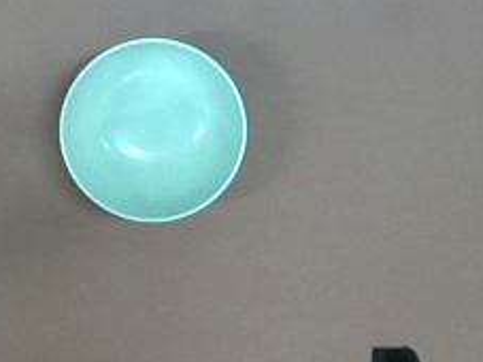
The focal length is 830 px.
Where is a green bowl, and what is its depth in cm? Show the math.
Position in the image: (152, 113)
Edge pixels: (60, 130), (245, 130)
Span in pixels = 245 - 60 = 185 px
Actual span ≈ 13.6 cm
Depth = focal length · actual span / span in pixels = 830 · 13.6 / 185 = 61.0 cm
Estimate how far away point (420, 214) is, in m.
0.646
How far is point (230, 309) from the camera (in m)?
0.651
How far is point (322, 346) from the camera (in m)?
0.655
